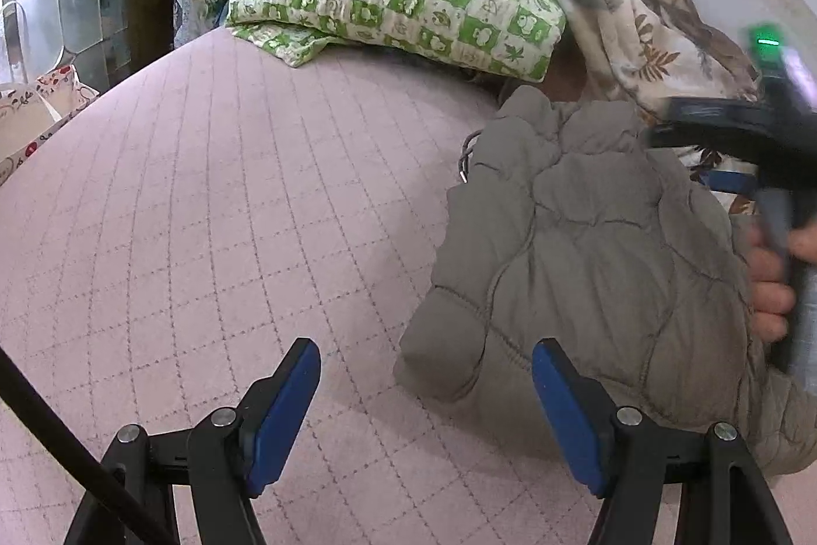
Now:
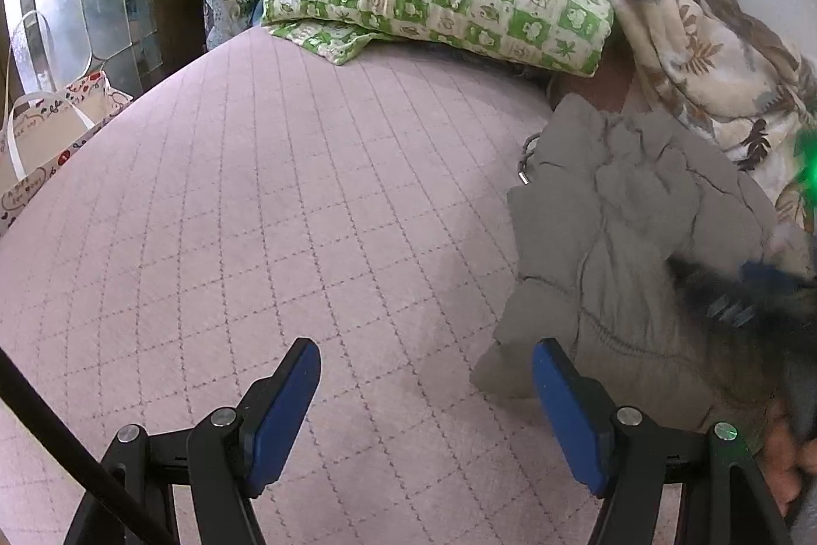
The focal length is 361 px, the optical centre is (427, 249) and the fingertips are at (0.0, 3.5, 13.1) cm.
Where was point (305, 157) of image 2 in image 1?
[254, 156]
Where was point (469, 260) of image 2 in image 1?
[402, 254]
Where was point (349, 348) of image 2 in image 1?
[281, 334]
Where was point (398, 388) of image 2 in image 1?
[327, 375]
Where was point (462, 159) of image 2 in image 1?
[404, 159]
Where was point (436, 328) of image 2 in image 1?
[366, 317]
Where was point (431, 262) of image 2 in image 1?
[364, 255]
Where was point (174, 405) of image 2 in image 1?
[120, 385]
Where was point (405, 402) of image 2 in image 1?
[333, 388]
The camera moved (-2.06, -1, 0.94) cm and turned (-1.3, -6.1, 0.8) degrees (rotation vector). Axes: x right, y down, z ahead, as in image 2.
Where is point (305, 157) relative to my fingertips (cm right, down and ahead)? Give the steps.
Same point in image 1: (254, 156)
Lens distortion: too large to triangulate
Depth ≈ 30.7 cm
Right of the camera ≈ -11.0 cm
Down from the camera ≈ -8.4 cm
From the fingertips = (right, down, depth) - fingertips = (-11.0, -8.4, 30.7) - (0.0, 3.5, 13.1) = (-11.0, -11.9, 17.6) cm
Between the fingers? no
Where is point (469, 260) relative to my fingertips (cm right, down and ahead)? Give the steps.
Same point in image 1: (402, 254)
Lens distortion: small
With the camera's turn undone = (402, 254) rotated by (1.3, 6.1, -0.8) degrees = (440, 246)
Parallax in x = 440 - 469 = -29 px
Pixels from centre = 440 - 427 = 13 px
Depth = (focal length * move right - pixels from centre * move ahead) / parallax = (361 * (-2.06) - 13 * 0.94) / (-29) = (-743.66 - 12.22) / (-29) = -755.88 / (-29) = 26.1 cm
Right of the camera = (x - centre x) * depth / focal length = (469 - 427) * 26.1 / 361 = 3.0 cm
Down from the camera = (y - centre y) * depth / focal length = (260 - 249) * 26.1 / 361 = 0.8 cm
From the fingertips = (right, down, depth) - fingertips = (3.0, 0.8, 26.1) - (0.0, 3.5, 13.1) = (3.0, -2.7, 13.0) cm
Between the fingers? no
